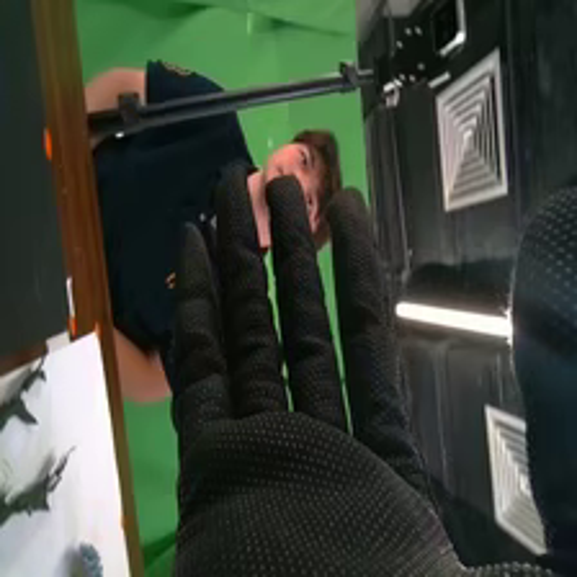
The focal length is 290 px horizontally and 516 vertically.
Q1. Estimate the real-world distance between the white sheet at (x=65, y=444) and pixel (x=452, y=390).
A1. ~175.8 centimeters

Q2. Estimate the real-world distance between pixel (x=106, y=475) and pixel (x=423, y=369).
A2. ~175.6 centimeters

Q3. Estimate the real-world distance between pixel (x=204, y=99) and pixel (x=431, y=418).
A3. ~172.3 centimeters

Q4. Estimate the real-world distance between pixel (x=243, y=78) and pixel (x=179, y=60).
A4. ~29.1 centimeters

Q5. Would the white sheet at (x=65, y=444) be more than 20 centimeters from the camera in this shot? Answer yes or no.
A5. yes

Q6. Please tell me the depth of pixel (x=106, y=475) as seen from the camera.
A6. ~35.6 centimeters

